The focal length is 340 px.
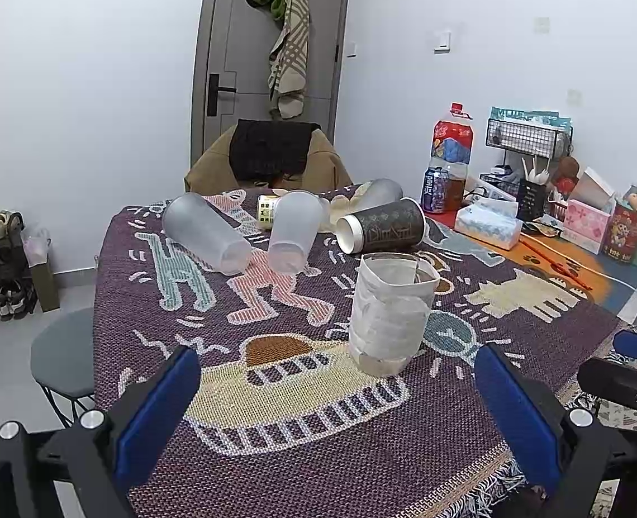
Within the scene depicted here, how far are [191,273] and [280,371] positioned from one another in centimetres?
22.4

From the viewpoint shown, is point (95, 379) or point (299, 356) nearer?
point (95, 379)

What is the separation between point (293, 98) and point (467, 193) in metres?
1.192

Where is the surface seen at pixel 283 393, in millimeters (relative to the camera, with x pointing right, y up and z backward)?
(-32, -118, -285)

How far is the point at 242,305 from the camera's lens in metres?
0.406

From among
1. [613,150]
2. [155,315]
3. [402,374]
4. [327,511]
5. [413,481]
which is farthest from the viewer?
[613,150]

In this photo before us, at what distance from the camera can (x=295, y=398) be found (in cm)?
28.2

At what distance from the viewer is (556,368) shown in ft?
1.037

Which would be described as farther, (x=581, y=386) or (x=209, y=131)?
(x=209, y=131)

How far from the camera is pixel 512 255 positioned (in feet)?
2.135

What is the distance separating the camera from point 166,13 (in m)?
1.335

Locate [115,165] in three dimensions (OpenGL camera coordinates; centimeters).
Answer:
(-110.1, 49.4, -157.7)

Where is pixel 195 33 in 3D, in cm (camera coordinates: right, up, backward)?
(-67.9, 120.0, -146.8)

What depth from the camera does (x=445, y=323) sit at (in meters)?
0.402

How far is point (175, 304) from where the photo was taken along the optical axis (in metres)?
0.388

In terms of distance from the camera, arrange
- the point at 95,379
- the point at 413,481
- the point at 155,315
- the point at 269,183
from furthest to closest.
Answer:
the point at 269,183, the point at 155,315, the point at 95,379, the point at 413,481

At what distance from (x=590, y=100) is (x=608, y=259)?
540 millimetres

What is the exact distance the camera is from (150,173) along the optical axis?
1.699 m

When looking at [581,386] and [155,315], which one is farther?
[155,315]

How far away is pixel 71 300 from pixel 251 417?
1897 mm

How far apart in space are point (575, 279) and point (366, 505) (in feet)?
2.038

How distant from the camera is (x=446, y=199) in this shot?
0.861 metres

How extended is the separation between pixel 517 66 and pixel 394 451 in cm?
132.6
